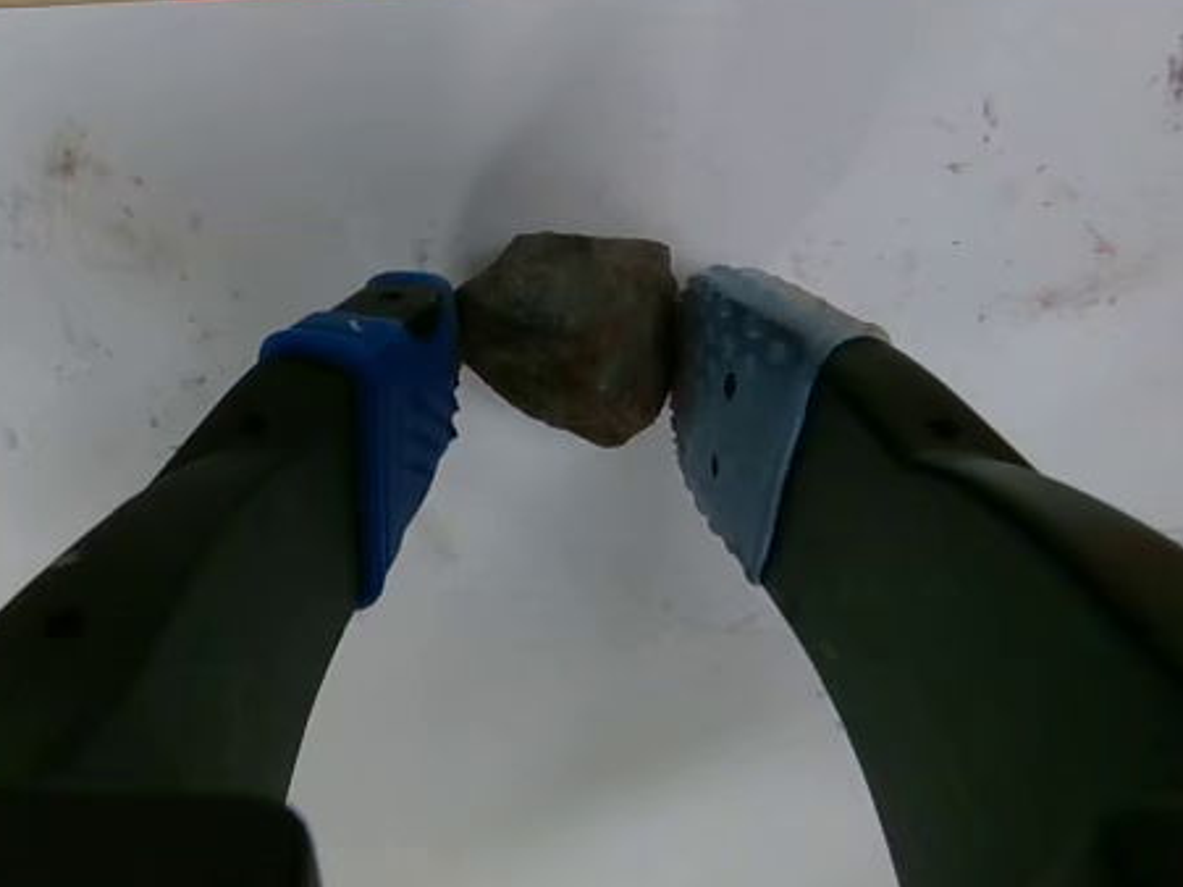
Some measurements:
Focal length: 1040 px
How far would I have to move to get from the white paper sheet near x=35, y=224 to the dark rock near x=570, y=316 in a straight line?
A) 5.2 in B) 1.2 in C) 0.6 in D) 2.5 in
D)
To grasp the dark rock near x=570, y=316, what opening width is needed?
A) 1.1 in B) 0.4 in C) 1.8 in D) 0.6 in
A)
